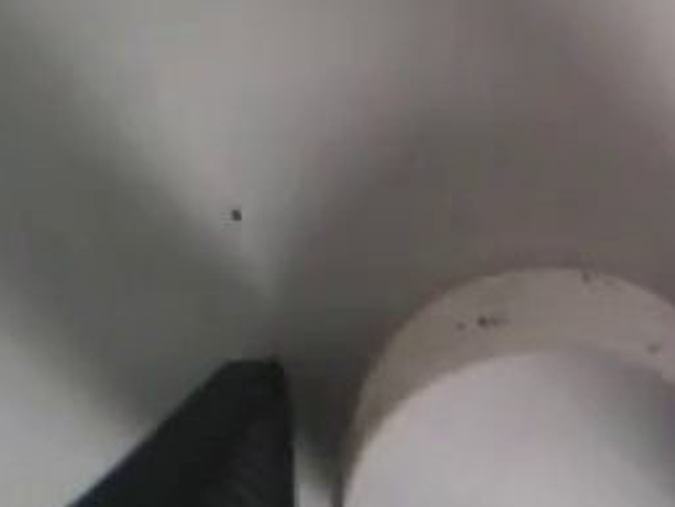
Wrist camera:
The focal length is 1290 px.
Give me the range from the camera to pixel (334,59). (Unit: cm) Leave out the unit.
11.4
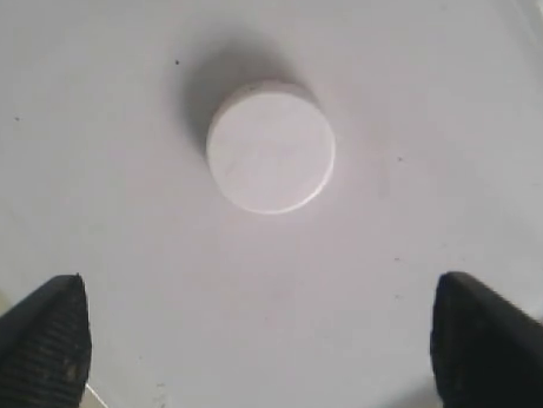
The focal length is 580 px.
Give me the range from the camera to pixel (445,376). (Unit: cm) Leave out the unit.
10.7
